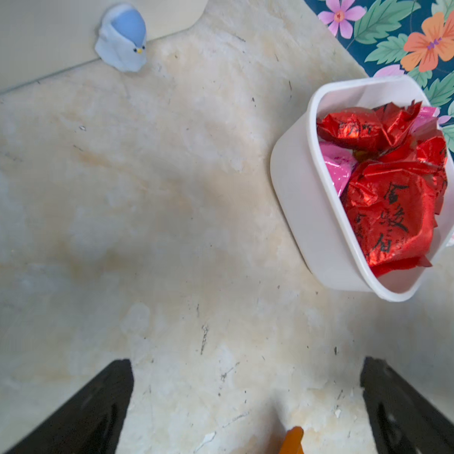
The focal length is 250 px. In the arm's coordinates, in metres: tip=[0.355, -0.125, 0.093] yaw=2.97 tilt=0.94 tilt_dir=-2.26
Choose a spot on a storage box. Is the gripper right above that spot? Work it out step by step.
Storage box: pixel (301, 212)
Spot straight below the gripper: (182, 349)
Error right in the image: about 0.078 m
Error up in the image: about 0.092 m
Image right, in the arm's axes = (cos(yaw), sin(yaw)) = (cos(2.97), sin(2.97)) = (-0.985, 0.171)
Image up, in the arm's axes = (-sin(yaw), cos(yaw)) = (-0.171, -0.985)
Move = error right * image right + error up * image up = 0.078 * (-0.985, 0.171) + 0.092 * (-0.171, -0.985) = (-0.093, -0.077) m
Target = tip + move = (0.355, -0.125) + (-0.093, -0.077) = (0.262, -0.202) m
Distance to move = sqrt((-0.093)^2 + (-0.077)^2) = 0.121 m
Lined up (within 0.02 m)? 0.121 >= 0.02, so no
